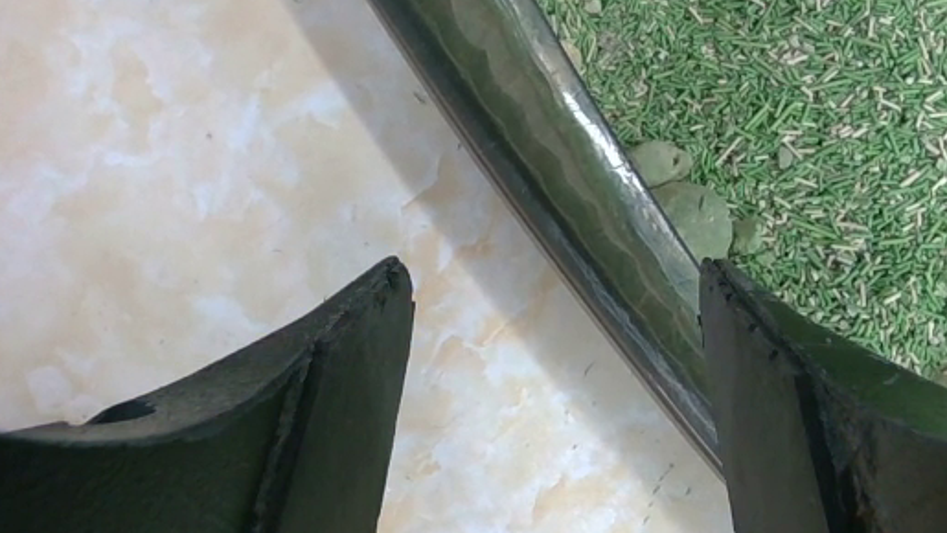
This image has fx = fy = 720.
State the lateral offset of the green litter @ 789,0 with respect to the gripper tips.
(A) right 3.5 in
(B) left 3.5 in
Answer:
A
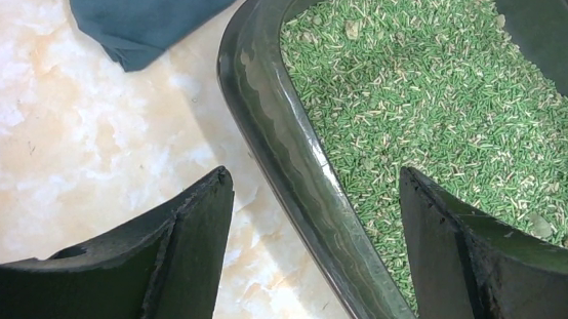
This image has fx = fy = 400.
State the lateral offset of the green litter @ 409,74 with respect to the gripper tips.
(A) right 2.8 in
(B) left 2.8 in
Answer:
A
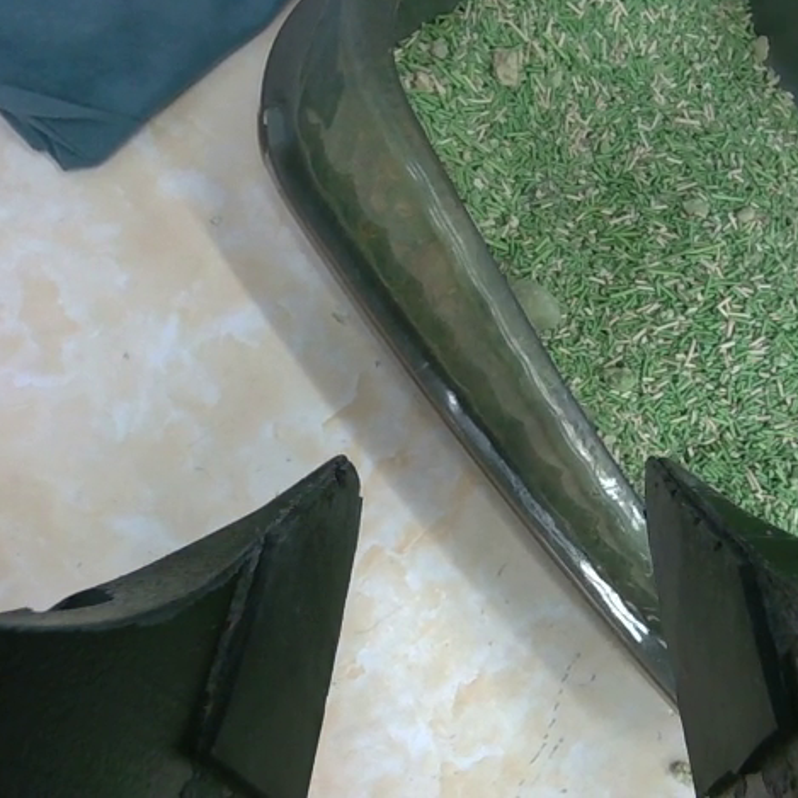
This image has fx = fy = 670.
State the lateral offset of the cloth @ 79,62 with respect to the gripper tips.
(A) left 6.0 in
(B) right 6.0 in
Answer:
A
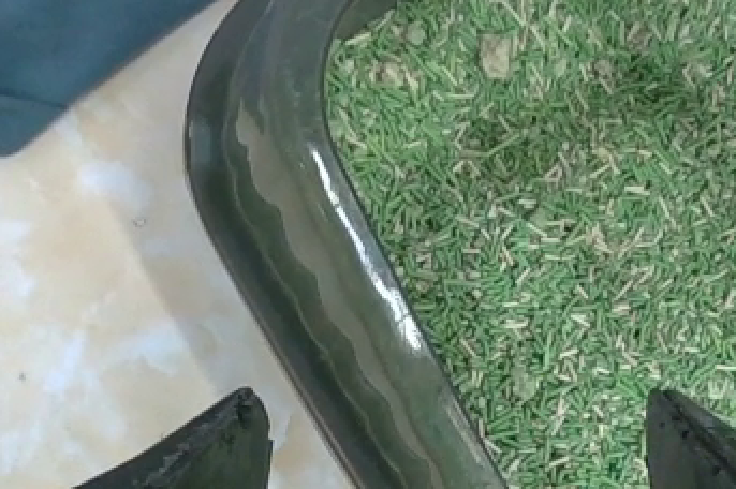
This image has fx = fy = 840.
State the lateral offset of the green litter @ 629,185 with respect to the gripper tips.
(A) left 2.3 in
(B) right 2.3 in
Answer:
B
